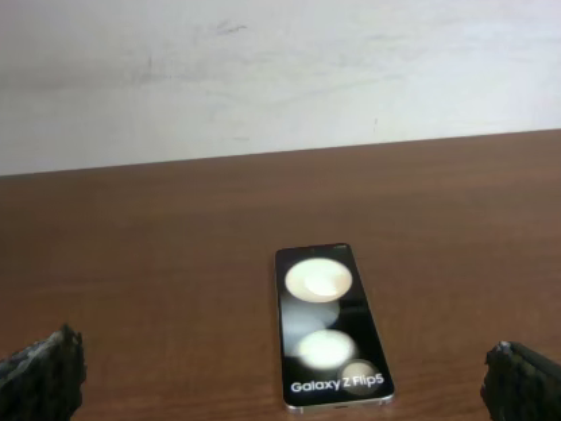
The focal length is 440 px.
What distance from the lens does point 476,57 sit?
1.860ft

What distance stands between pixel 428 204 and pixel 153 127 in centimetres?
37.8

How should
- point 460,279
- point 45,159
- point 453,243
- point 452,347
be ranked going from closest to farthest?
point 452,347, point 460,279, point 453,243, point 45,159

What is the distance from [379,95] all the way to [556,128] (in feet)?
0.885

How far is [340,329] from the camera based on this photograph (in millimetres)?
321

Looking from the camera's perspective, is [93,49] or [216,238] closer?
[216,238]

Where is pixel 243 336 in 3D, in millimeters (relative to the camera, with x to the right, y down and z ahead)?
(-28, 95, 333)

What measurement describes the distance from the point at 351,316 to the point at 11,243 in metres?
0.374

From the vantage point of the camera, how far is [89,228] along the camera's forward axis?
0.489 meters

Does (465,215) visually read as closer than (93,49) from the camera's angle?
Yes

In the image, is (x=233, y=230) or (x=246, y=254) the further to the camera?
(x=233, y=230)

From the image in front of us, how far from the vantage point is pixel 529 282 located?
13.94 inches

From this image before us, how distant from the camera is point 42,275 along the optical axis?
42.2cm

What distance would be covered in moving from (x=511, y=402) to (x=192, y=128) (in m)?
0.570

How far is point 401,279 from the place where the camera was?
37.1 centimetres

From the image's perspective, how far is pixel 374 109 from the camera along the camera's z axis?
60.1cm

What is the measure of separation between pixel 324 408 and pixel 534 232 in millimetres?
277

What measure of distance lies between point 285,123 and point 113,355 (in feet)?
1.264

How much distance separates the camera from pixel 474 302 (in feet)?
1.116

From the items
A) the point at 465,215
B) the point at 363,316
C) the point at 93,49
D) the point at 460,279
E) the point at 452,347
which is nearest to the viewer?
the point at 452,347

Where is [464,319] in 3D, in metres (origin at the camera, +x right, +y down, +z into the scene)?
(0.140, 0.082, 0.327)

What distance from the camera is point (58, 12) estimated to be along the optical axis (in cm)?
53.4

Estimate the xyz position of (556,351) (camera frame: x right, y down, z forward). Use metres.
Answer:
(0.190, 0.097, 0.294)
